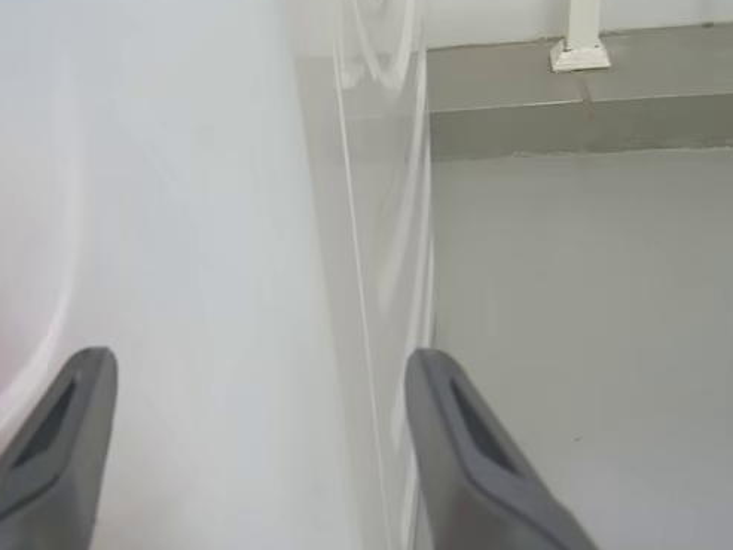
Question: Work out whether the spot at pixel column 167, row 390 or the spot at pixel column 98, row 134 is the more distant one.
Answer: the spot at pixel column 167, row 390

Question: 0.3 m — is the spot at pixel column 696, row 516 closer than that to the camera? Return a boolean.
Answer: false

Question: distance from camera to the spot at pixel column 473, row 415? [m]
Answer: 0.096 m

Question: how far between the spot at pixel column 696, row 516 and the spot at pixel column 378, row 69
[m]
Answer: 0.429 m

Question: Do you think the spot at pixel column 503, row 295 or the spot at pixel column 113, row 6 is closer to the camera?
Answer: the spot at pixel column 113, row 6

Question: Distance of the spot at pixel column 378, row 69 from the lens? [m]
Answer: 0.339 m

